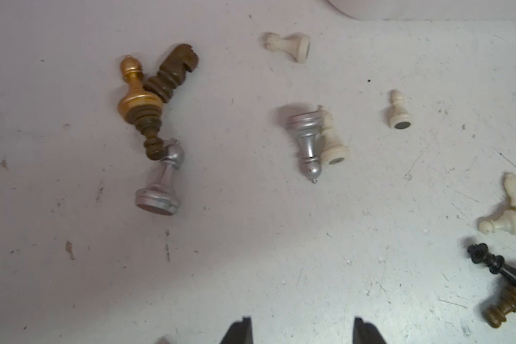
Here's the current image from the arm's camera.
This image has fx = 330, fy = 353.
<question>A stop to keep the brass-gold pawn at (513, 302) from being dragged toward the gripper should go on which side of the brass-gold pawn, left or right, in the camera's view?</question>
<answer>Left.</answer>
<question>If the gripper's lateral error is its position minus the brass-gold pawn's, with leftward positive in the camera view, is that error negative or positive?</question>
<answer>Positive.</answer>
